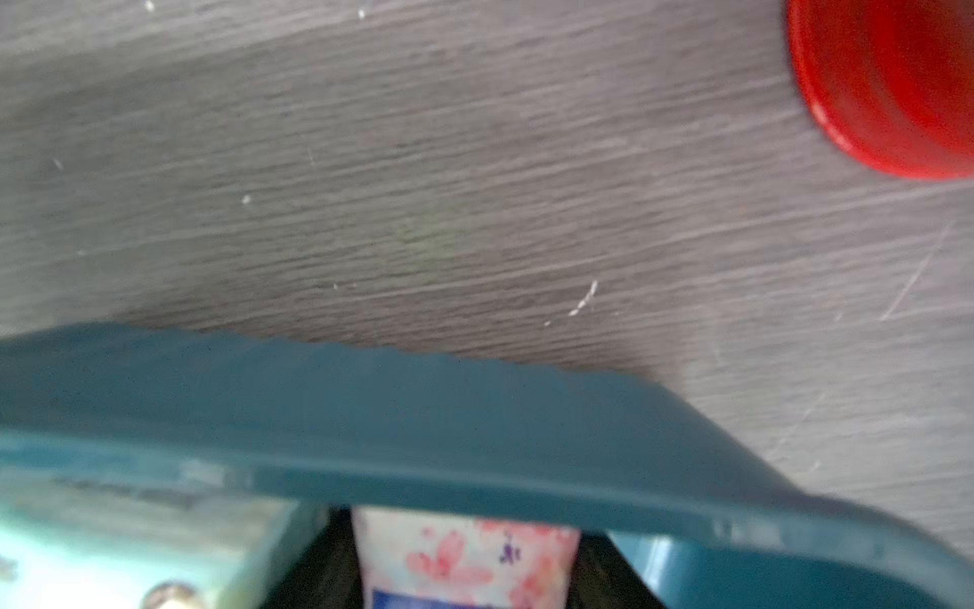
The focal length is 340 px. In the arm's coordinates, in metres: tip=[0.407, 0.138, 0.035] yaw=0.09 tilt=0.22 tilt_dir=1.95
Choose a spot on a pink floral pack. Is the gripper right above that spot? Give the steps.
Pink floral pack: pixel (463, 553)
Spot straight below the gripper: (480, 450)
Offset right in the picture ~ 0.000 m
Offset up in the picture ~ 0.018 m, after correcting for the viewing angle (in raw pixels, the point is below the landing spot)
Picture right, in the arm's axes = (cos(yaw), sin(yaw)) = (cos(0.09), sin(0.09)) = (0.996, 0.090)
Picture up, in the arm's axes = (-sin(yaw), cos(yaw)) = (-0.090, 0.996)
Move = offset right * picture right + offset up * picture up = 0.000 * (0.996, 0.090) + 0.018 * (-0.090, 0.996) = (-0.002, 0.018) m
Goal = tip + move = (0.407, 0.138) + (-0.002, 0.018) = (0.405, 0.156) m
Distance to move = sqrt((-0.002)**2 + 0.018**2) = 0.018 m
Lined up (within 0.02 m)? 0.018 < 0.02, so yes
